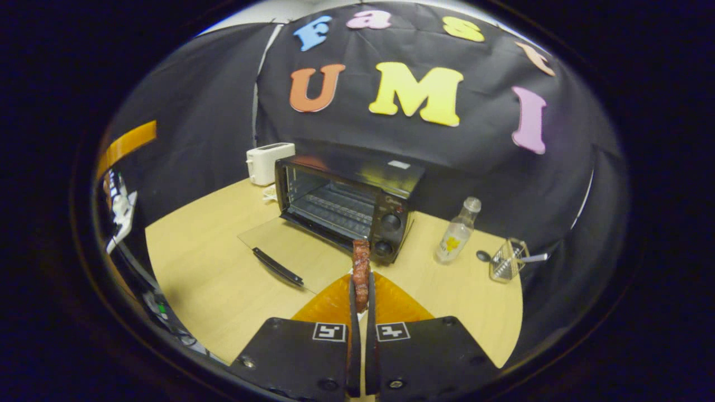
The range offset of the black electric oven at x=346, y=201 beyond the spot at pixel x=304, y=228 is 0.112m.
As for the white toaster at x=268, y=162 and the spot at pixel x=423, y=244, the farther away is the white toaster at x=268, y=162.
Between the spot at pixel x=230, y=110 and the spot at pixel x=332, y=276, the one closer to the camera is the spot at pixel x=332, y=276.
Of the spot at pixel x=252, y=285 and the spot at pixel x=480, y=114, the more remote from the camera is the spot at pixel x=480, y=114.
Along the camera's viewing axis, the spot at pixel x=363, y=244 is 0.153m out.
distance from the spot at pixel x=423, y=244 to the spot at pixel x=480, y=114 is roughly 0.568m
